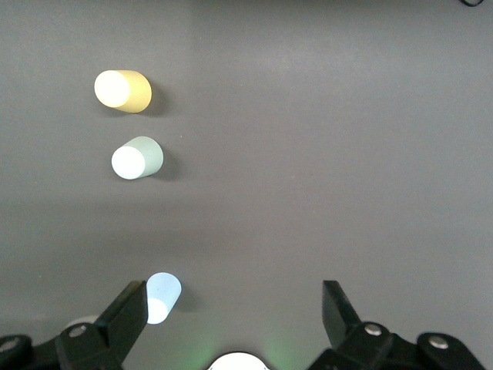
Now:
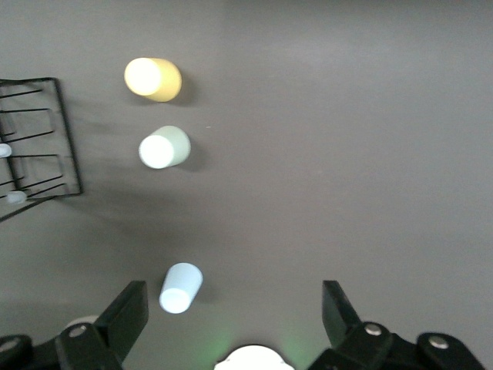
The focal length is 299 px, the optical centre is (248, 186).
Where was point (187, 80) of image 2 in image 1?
[157, 91]
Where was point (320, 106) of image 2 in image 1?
[289, 113]
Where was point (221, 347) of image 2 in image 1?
[204, 355]
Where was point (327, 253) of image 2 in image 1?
[304, 256]
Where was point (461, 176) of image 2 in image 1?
[427, 175]
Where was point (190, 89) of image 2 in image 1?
[161, 100]
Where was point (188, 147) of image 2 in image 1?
[161, 157]
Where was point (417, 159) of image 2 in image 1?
[385, 161]
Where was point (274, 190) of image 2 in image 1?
[249, 196]
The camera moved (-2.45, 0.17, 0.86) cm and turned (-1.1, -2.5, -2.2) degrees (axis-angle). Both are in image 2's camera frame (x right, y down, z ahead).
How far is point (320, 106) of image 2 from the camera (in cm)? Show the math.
Match in image 1: (289, 113)
Lens distortion: small
Without the rotation = (289, 113) rotated by (1.1, 2.5, 2.2) degrees = (306, 108)
Shift in x = 306 - 320 = -14 px
Pixels from centre = 306 - 248 = 58 px
Depth = (focal length * move right - pixels from centre * move ahead) / shift = (299 * (-2.45) - 58 * 0.86) / (-14) = (-732.55 - 49.88) / (-14) = -782.43 / (-14) = 55.9 cm
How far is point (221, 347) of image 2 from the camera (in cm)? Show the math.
Match in image 1: (204, 355)
Lens distortion: small
Without the rotation = (204, 355) rotated by (1.1, 2.5, 2.2) degrees = (211, 345)
Shift in x = 211 - 221 = -10 px
Pixels from centre = 211 - 248 = -37 px
Depth = (focal length * move right - pixels from centre * move ahead) / shift = (299 * (-2.45) - (-37) * 0.86) / (-10) = (-732.55 - (-31.82)) / (-10) = -700.73 / (-10) = 70.1 cm
